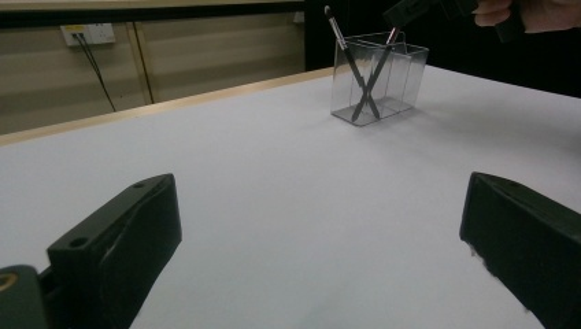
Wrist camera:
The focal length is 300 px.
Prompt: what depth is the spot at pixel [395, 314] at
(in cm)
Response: 17.4 cm or so.

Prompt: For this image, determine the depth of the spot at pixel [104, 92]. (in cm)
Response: It's 126.4 cm away.

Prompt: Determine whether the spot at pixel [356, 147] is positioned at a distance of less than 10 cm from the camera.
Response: no

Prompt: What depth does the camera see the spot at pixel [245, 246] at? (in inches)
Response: That's 8.5 in.

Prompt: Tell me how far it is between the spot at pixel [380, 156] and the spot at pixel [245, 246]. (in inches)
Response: Roughly 7.2 in in a straight line.

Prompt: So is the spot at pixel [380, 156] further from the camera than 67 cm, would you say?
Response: no

